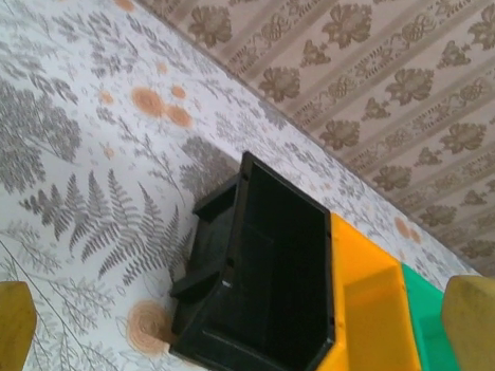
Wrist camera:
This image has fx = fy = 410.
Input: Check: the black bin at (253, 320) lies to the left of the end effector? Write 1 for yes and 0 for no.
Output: 0
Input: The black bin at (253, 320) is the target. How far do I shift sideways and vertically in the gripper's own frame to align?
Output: You'd move 2.0 cm right and 24.9 cm down.
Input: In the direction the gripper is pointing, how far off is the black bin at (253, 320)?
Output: Close to 21.0 cm.
